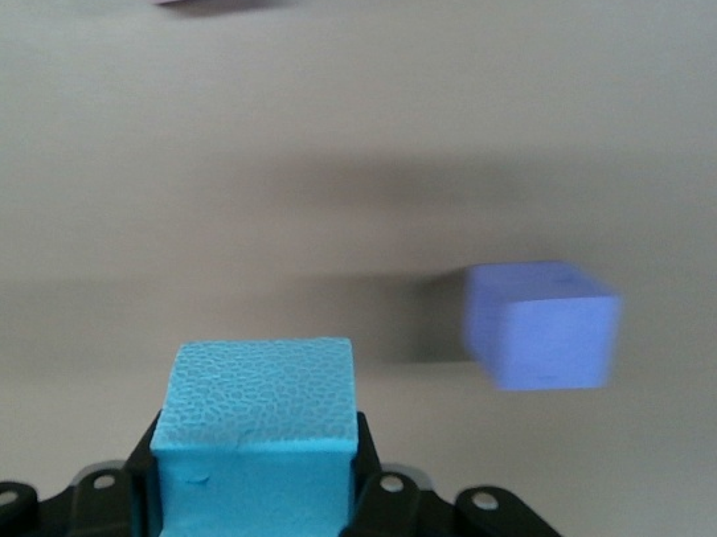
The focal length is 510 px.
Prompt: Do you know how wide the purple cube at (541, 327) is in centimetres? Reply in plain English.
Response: The true width of the purple cube at (541, 327) is 9.3 cm.

